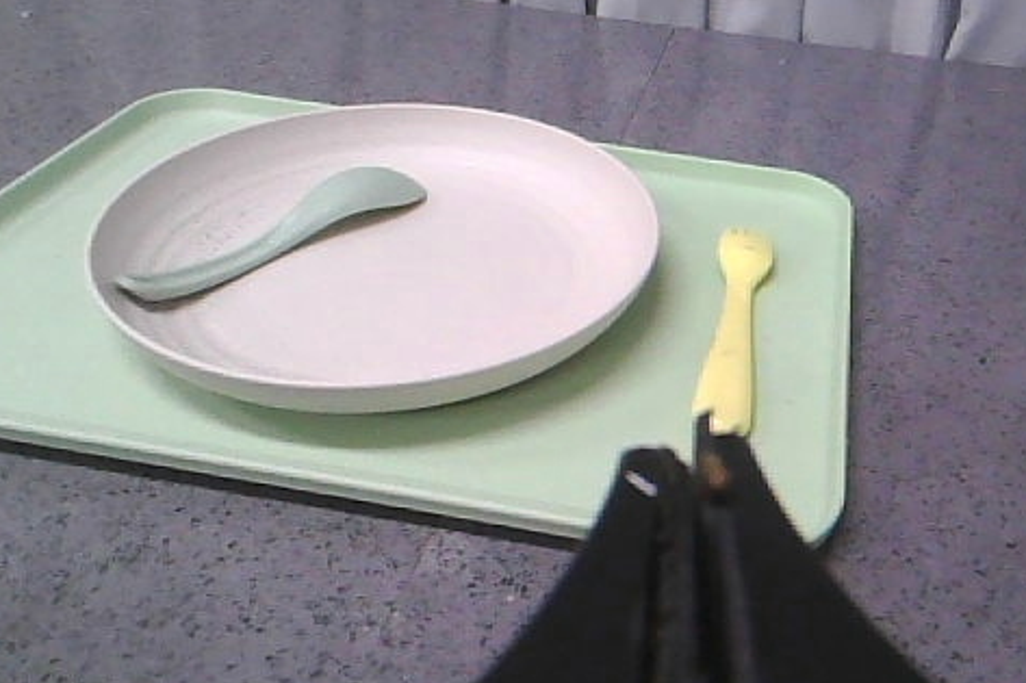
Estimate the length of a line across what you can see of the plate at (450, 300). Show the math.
Real span ≈ 21.6 cm
Edge pixels: (87, 272), (655, 245)
Span in the image = sqrt((655 - 87)^2 + (272 - 245)^2) = 569 px
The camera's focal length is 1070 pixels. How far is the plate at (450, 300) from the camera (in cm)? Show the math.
Distance from the camera = focal length * real span / span in the image = 1070 * 21.6 / 569 = 40.6 cm
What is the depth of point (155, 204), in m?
0.460
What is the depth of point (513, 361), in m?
0.368
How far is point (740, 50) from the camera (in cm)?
75.1
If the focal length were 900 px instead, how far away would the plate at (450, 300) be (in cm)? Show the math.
Distance from the camera = focal length * real span / span in the image = 900 * 21.6 / 569 = 34.2 cm
